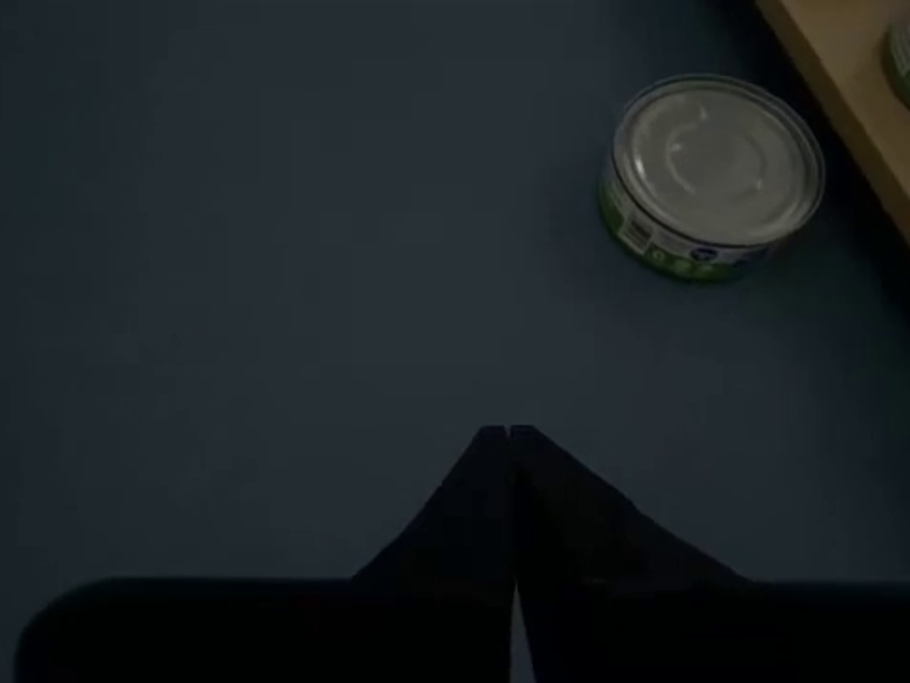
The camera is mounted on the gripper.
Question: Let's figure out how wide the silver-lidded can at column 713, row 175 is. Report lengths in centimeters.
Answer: 8.4 cm

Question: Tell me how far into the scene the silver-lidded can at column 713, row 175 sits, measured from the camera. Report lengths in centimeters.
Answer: 24.4 cm

